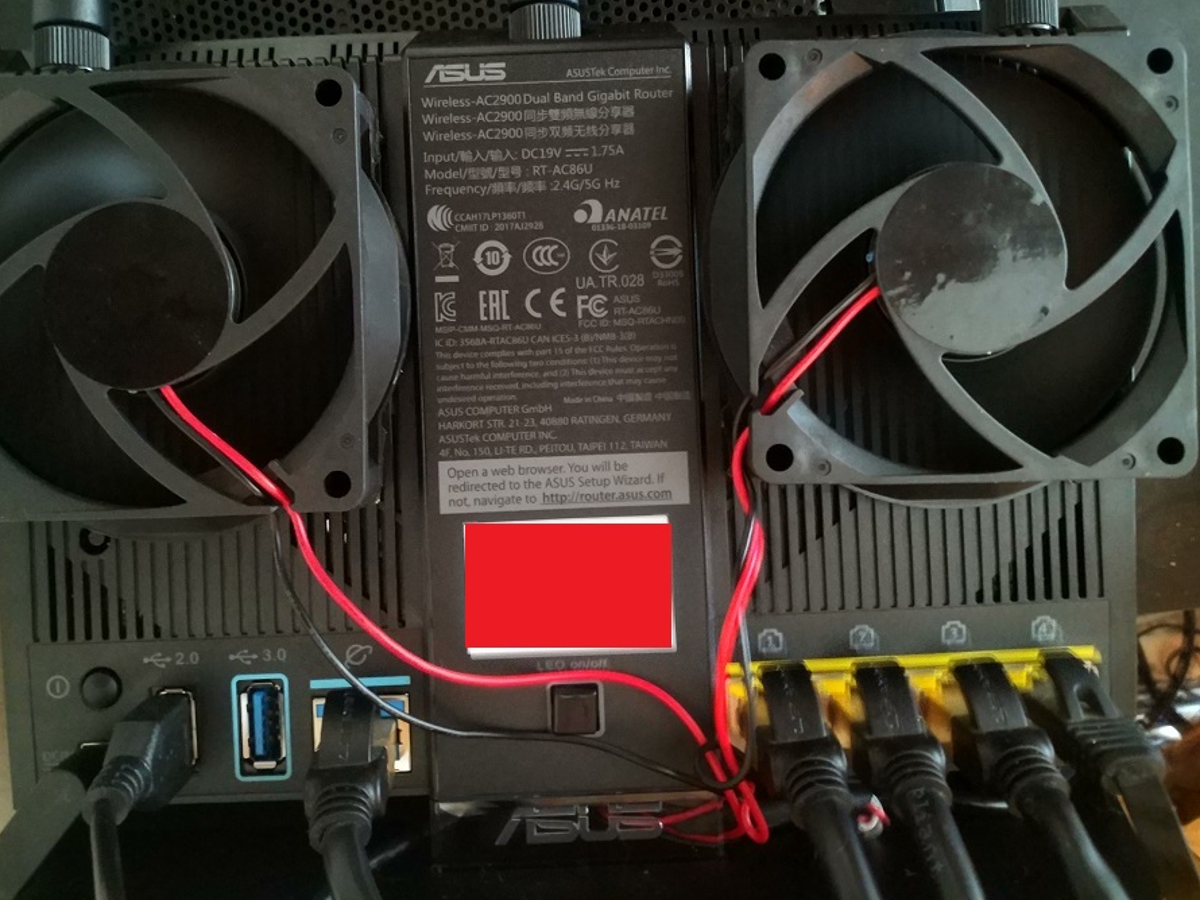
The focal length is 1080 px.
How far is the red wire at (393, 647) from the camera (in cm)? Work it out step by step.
Endpoints: (158, 392), (794, 392)
Actual size ≈ 10.1 cm
Size in pixels = 794 − 158 = 636 px
Depth = focal length × actual size ÷ size in pixels = 1080 × 10.1 ÷ 636 = 17.2 cm
